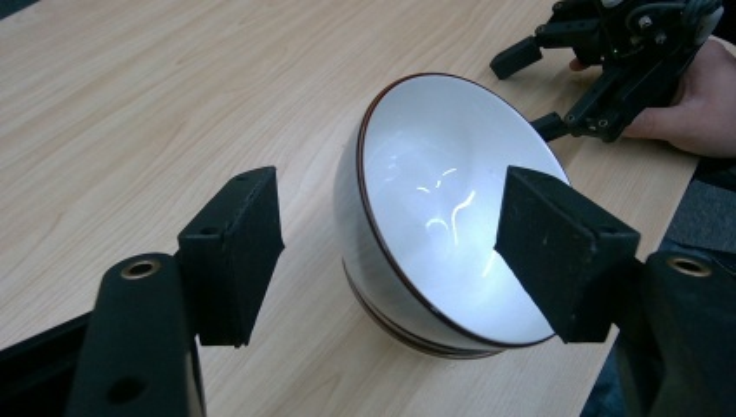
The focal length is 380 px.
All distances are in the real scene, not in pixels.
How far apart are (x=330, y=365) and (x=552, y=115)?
24.0 centimetres

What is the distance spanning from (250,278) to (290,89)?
0.28 m

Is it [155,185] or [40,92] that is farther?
[40,92]

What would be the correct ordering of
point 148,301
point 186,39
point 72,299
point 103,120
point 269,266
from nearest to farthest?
point 148,301, point 269,266, point 72,299, point 103,120, point 186,39

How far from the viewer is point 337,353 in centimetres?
23.6

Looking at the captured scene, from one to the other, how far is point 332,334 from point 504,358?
109mm

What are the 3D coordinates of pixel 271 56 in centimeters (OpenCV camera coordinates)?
(-9.2, -14.6, 35.9)

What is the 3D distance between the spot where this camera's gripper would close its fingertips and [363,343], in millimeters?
159

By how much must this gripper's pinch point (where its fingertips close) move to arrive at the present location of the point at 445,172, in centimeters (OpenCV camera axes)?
(3.8, -1.5, 10.0)

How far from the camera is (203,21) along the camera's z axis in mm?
383

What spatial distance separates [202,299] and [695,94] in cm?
36.9

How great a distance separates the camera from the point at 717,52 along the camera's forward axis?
0.921 ft

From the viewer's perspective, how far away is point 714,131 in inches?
11.36

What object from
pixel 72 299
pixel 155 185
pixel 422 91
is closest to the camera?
pixel 422 91

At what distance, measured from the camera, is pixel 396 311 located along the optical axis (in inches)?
6.22

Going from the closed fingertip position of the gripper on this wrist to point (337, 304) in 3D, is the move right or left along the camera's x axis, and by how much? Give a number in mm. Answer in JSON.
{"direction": "left", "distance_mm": 25}

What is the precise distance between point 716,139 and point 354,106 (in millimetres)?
289

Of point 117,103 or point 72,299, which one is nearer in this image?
point 72,299

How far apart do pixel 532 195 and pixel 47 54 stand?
1.509ft

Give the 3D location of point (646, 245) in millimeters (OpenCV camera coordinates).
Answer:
(213, 28, 287)

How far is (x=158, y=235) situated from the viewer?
0.27 m

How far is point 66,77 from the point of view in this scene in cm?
34.5

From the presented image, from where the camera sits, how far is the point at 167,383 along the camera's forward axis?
50mm

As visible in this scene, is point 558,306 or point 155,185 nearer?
point 558,306

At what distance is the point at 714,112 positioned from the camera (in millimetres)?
284

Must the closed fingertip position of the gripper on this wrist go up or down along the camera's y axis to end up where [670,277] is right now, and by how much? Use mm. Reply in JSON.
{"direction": "down", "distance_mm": 17}

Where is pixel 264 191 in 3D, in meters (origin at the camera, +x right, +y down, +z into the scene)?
(-0.027, -0.004, 0.097)
